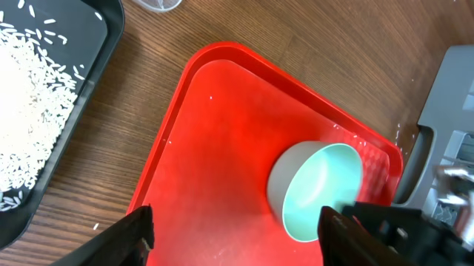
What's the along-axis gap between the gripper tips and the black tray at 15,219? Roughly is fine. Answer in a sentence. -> The gripper's remaining advance to be level with the black tray at 15,219 is 0.05 m.
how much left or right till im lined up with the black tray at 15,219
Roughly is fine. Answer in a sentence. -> The lateral move that lines the hand up with the black tray at 15,219 is 0.15 m to the left.
